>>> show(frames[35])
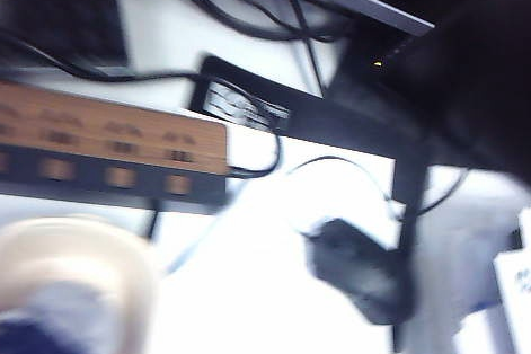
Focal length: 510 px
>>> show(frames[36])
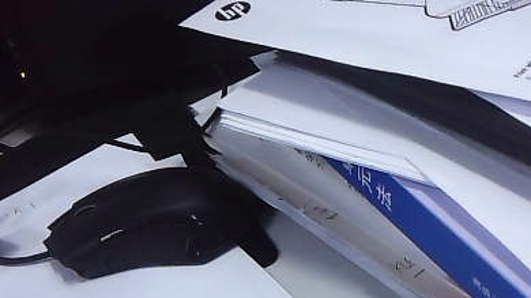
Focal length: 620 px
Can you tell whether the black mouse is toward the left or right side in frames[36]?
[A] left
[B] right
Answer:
[A]
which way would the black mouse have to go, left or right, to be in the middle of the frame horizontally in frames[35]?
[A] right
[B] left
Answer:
[B]
